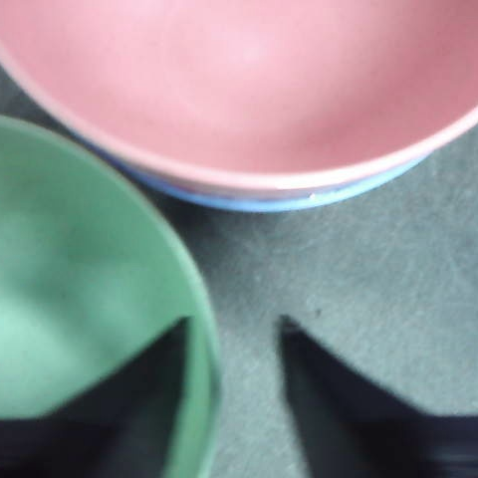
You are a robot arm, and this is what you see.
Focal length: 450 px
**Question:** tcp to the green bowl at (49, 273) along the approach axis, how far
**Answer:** Close to 7.1 cm.

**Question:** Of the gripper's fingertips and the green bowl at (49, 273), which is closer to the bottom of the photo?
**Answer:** The gripper's fingertips are closer to the bottom edge than the green bowl at (49, 273).

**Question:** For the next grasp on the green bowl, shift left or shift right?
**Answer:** Left, as far as I can tell.

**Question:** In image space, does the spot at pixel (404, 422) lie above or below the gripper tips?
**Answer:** The spot at pixel (404, 422) appears below the gripper tips in the shot.

